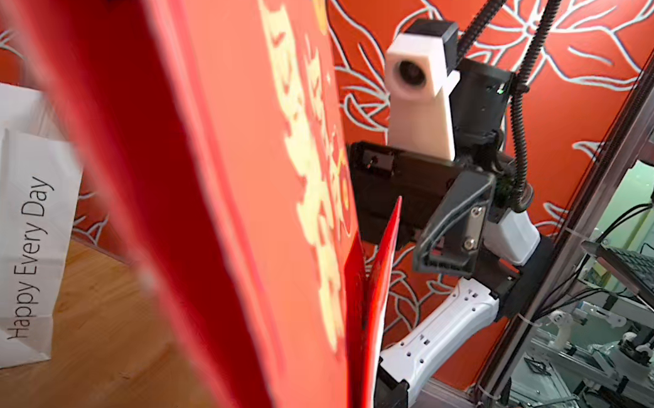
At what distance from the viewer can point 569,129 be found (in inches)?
27.91

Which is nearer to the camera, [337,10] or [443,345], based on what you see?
[443,345]

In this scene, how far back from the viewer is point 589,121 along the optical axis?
27.58 inches

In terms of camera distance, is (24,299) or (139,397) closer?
(24,299)

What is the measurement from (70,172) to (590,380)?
1335 millimetres

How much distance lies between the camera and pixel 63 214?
503 mm

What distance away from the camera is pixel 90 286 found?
2.360 feet

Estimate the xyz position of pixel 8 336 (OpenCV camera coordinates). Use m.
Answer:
(-0.371, 0.148, 0.511)

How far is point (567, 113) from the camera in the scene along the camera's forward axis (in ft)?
2.316

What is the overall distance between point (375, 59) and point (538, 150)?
1.058ft

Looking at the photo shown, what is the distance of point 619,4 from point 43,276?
890mm

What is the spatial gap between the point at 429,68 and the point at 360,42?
1.669 feet

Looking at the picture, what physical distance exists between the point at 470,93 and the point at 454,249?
0.356ft

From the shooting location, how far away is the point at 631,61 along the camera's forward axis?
2.207 feet

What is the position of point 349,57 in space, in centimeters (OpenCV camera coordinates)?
(4.3, -23.7, 76.5)

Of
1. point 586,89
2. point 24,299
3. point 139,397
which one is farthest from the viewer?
point 586,89

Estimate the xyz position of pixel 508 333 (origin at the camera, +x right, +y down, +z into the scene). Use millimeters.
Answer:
(358, 239, 789)

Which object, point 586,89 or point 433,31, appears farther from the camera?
point 586,89

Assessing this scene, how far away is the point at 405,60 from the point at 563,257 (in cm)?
60.1

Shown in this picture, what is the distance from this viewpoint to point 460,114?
12.30 inches

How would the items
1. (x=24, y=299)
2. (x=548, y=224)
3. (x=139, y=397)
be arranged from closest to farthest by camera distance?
(x=24, y=299)
(x=139, y=397)
(x=548, y=224)

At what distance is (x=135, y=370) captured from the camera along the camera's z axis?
584 millimetres

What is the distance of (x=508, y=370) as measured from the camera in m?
0.783
